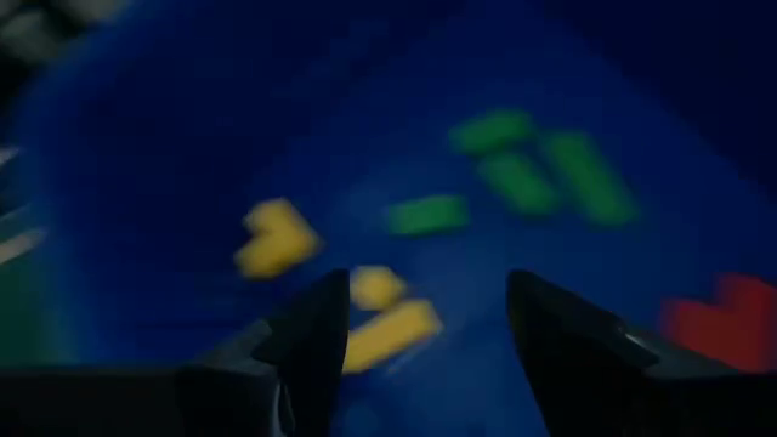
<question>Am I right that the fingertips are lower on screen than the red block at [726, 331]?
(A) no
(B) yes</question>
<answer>A</answer>
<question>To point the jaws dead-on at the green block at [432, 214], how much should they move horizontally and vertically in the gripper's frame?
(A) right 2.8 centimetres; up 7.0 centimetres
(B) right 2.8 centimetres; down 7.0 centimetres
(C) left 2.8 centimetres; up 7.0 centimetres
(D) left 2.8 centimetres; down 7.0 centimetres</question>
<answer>B</answer>
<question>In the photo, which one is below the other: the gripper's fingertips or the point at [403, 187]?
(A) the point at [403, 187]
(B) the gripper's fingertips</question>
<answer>B</answer>
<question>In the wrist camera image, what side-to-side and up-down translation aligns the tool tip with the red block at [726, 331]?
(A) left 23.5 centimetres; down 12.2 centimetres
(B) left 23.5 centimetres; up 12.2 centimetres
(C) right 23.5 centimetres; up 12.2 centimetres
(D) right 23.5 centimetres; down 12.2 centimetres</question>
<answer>D</answer>
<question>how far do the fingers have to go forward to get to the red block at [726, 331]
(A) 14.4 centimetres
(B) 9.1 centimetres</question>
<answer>A</answer>
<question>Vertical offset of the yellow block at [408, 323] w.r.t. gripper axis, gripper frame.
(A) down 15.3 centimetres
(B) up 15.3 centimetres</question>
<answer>A</answer>
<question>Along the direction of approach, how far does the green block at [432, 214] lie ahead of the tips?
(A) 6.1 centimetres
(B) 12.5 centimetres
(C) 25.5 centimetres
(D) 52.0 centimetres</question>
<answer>C</answer>
